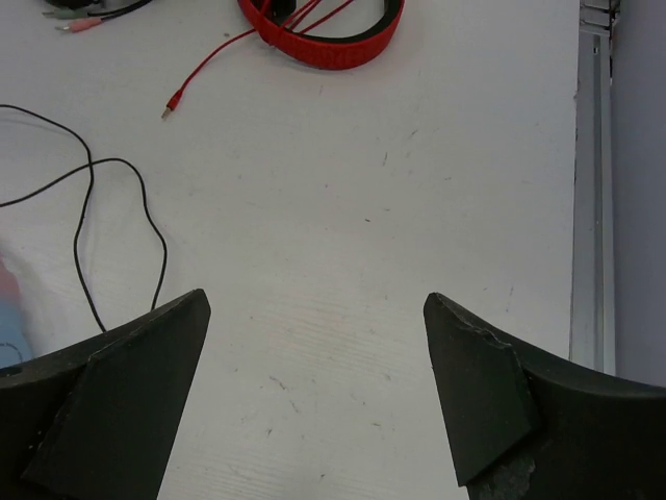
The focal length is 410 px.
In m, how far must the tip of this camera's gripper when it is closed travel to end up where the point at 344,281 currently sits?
0.206

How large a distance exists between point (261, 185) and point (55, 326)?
0.691 ft

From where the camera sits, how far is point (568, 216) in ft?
1.264

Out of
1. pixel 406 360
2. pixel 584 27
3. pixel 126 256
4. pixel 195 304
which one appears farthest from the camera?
pixel 584 27

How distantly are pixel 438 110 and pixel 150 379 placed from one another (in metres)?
0.399

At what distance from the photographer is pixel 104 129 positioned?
400mm

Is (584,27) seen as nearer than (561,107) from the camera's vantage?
No

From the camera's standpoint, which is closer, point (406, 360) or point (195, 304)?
point (195, 304)

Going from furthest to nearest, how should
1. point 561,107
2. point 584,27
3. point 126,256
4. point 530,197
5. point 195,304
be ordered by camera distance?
point 584,27 → point 561,107 → point 530,197 → point 126,256 → point 195,304

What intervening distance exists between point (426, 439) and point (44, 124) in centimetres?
45.8

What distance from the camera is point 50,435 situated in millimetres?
67

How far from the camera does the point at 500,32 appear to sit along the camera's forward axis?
462 millimetres

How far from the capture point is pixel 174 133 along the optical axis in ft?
1.315

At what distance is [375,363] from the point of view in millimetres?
332

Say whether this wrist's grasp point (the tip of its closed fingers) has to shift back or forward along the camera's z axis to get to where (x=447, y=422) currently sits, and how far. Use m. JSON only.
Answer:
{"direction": "back", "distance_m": 0.027}

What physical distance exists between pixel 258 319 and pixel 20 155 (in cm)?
28.4

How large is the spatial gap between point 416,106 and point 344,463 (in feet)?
1.120

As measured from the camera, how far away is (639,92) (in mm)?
439

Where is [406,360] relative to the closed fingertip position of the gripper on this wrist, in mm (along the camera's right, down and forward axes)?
(66, 69, 185)

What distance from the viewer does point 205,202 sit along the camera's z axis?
376 millimetres

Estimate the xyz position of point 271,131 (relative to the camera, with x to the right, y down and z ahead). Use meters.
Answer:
(-0.062, -0.124, 0.405)

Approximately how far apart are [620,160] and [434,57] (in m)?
0.229

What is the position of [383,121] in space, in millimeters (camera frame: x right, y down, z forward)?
(51, -137, 415)

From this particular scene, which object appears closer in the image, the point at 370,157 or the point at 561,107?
the point at 370,157

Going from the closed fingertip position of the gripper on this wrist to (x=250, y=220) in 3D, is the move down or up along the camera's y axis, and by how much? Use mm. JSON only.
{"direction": "up", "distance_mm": 49}

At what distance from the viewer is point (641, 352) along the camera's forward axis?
34.7cm

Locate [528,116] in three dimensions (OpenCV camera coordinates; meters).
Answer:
(0.204, -0.147, 0.424)
